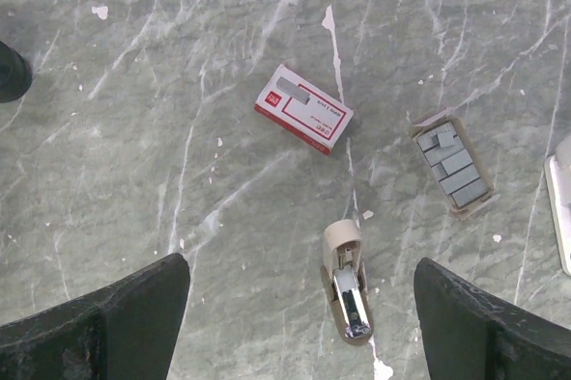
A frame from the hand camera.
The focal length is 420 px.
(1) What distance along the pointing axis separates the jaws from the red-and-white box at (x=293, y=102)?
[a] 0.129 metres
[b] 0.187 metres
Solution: [b]
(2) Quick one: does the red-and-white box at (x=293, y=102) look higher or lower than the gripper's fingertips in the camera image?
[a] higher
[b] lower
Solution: [a]
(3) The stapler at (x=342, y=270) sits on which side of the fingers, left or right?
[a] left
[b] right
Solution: [b]
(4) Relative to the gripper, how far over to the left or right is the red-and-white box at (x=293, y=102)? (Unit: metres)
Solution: Left: 0.014 metres
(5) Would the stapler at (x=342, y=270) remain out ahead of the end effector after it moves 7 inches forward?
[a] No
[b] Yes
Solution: [a]
